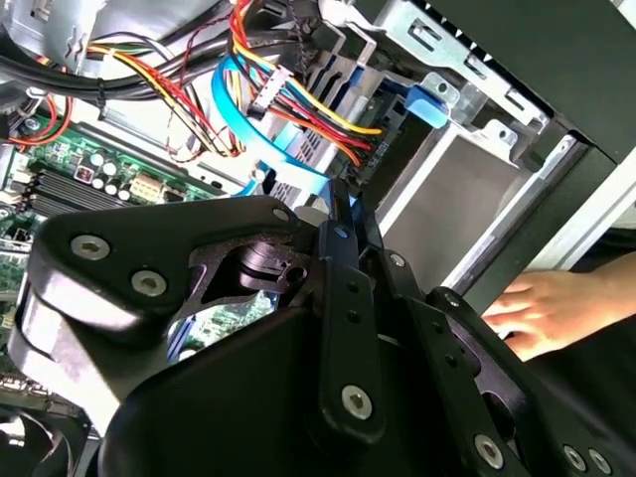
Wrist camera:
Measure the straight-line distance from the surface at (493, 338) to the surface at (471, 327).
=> approx. 0.7 cm
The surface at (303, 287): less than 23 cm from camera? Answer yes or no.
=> yes
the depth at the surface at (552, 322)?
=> approx. 40.0 cm
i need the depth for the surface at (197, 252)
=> approx. 8.6 cm
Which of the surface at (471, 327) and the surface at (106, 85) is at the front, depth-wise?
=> the surface at (471, 327)
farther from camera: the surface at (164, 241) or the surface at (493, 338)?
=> the surface at (493, 338)
